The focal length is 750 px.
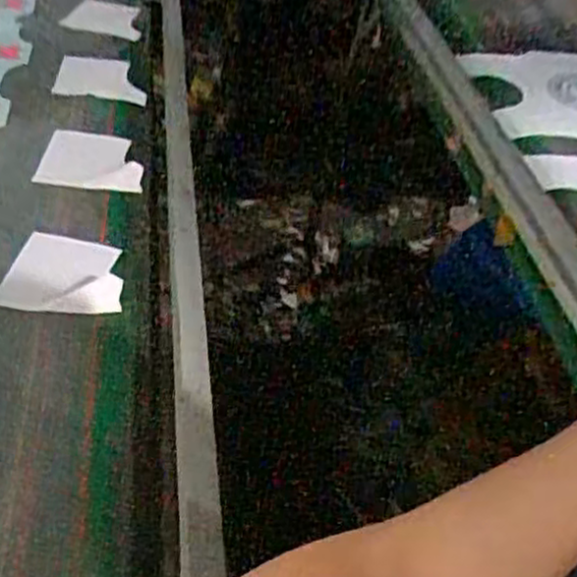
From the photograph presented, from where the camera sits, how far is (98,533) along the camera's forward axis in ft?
2.08

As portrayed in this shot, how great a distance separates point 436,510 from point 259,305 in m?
1.91

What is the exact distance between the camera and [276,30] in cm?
209.4

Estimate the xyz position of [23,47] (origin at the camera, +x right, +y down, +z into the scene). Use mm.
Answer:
(-462, -409, 1325)

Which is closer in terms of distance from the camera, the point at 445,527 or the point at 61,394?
the point at 445,527

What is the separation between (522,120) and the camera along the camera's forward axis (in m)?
1.36

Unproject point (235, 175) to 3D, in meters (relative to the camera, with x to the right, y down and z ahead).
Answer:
(-0.163, -0.305, 2.208)

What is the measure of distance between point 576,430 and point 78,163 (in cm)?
81.9

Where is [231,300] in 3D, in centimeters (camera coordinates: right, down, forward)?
(-18.0, 4.1, 229.4)

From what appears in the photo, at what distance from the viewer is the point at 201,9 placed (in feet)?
6.48

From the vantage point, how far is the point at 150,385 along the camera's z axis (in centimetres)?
78.7

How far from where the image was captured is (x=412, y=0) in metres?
2.31

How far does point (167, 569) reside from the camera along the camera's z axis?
0.61 meters

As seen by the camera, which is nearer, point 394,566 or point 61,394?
point 394,566

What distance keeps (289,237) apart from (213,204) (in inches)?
11.56

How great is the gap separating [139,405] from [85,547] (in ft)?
0.65

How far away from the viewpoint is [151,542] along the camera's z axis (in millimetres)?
644

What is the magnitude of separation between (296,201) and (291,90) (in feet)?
1.19

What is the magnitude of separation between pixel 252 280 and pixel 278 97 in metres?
0.50

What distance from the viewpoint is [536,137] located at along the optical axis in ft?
4.28
